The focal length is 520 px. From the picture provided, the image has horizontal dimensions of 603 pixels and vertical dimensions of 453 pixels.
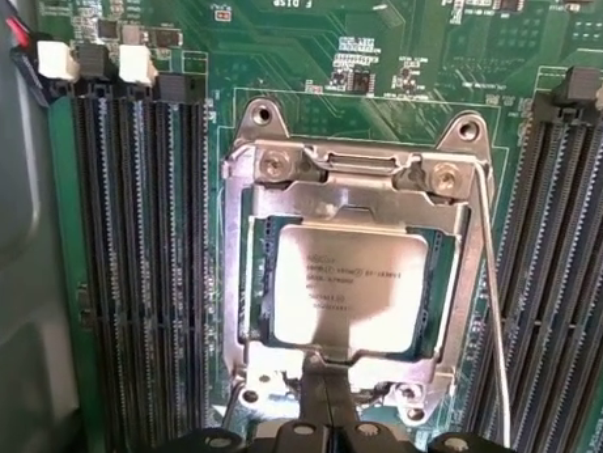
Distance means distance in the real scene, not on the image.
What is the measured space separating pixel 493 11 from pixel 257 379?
125 mm

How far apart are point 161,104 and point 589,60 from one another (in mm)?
112

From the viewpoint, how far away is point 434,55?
0.445 feet

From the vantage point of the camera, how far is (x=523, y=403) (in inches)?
6.46

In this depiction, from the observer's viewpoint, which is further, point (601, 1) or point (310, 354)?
point (310, 354)

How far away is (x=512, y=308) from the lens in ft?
0.505

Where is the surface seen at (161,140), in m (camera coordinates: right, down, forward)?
(-0.039, -0.024, 0.144)

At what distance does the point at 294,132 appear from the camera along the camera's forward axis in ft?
0.474

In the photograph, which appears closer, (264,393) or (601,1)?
(601,1)

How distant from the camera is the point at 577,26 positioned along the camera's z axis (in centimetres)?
13.1

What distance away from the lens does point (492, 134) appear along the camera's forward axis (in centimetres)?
14.1

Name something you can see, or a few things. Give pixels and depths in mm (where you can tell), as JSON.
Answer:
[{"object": "thin wire lever", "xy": [495, 321]}, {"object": "metal-framed socket", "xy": [462, 269], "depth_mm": 151}, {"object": "cpu", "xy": [349, 286], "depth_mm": 150}, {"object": "green motherboard", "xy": [415, 47], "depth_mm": 135}]

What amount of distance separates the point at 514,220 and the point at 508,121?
0.090ft

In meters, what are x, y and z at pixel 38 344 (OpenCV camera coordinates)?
(-0.083, 0.037, 0.158)

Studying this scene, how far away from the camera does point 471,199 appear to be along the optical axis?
0.473ft

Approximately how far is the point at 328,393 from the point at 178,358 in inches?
2.38

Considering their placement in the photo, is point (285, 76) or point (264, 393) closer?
point (285, 76)

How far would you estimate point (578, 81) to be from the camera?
4.64 inches
